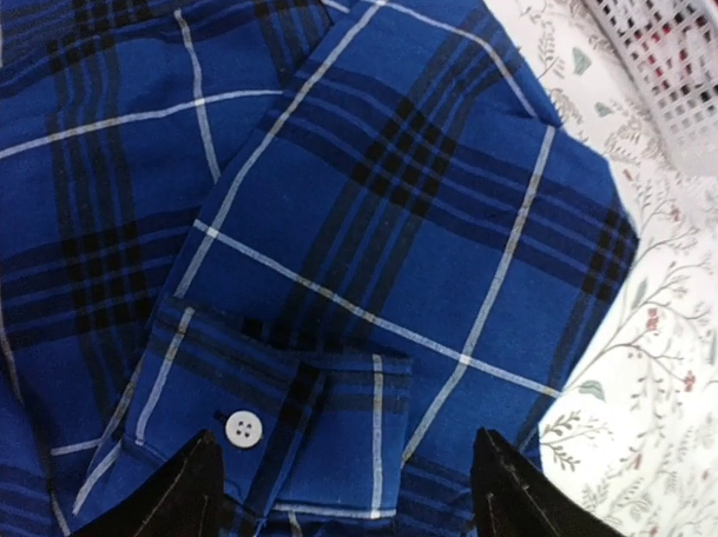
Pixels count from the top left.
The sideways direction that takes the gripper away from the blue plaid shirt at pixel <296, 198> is right.
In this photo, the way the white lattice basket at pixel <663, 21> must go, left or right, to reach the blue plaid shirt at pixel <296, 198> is left.
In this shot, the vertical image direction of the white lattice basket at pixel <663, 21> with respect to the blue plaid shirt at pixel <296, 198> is up.
